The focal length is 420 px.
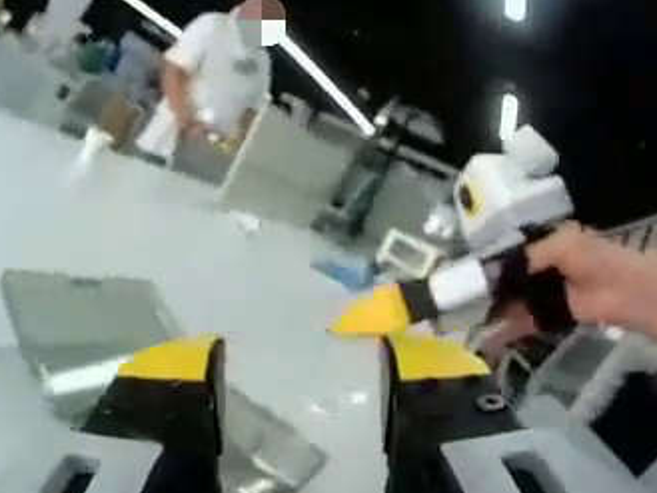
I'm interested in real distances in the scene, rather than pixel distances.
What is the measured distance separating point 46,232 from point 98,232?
119mm

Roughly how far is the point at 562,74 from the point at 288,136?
3.035 m

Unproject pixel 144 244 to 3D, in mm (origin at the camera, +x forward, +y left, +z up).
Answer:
(680, 310, -6)

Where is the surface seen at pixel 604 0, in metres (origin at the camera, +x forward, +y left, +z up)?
(2.071, -1.932, 1.503)

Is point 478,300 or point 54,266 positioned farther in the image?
point 54,266

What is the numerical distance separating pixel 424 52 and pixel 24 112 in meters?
3.844

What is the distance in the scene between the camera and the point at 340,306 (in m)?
0.981

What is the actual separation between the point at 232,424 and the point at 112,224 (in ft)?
1.574

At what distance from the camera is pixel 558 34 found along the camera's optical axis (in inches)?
105.19

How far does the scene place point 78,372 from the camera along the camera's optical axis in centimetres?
25.2

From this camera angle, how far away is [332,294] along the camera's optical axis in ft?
3.406

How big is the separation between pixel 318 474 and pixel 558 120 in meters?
4.623

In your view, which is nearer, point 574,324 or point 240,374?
point 574,324

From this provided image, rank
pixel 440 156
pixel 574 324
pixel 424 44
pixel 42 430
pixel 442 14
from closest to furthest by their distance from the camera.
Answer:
pixel 42 430, pixel 574 324, pixel 442 14, pixel 424 44, pixel 440 156

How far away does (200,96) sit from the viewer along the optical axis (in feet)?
5.294

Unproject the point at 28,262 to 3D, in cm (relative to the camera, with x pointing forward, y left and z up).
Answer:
(39.9, 33.6, -3.6)

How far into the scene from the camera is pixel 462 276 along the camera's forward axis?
24.5 cm

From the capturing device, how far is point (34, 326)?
0.242 m

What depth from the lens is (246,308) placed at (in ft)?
2.198

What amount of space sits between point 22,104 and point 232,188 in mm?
704

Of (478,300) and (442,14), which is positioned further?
(442,14)

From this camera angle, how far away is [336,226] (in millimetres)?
2152

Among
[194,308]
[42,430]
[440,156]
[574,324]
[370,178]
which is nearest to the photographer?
[42,430]
